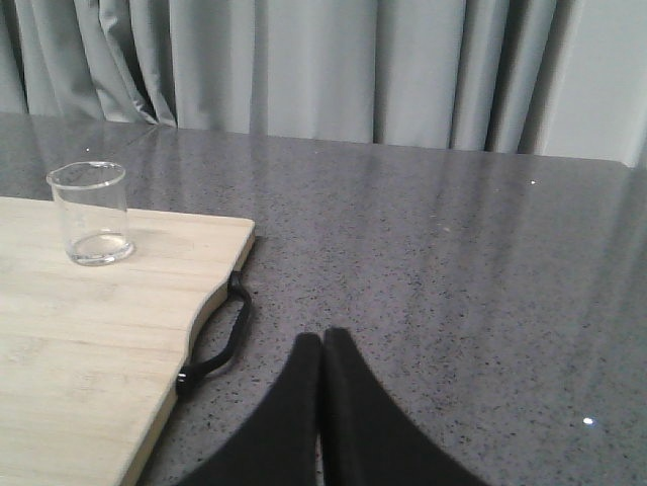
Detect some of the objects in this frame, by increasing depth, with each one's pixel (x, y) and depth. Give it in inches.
clear glass cup: [89, 197]; 12.7 in
gray curtain: [543, 77]; 26.5 in

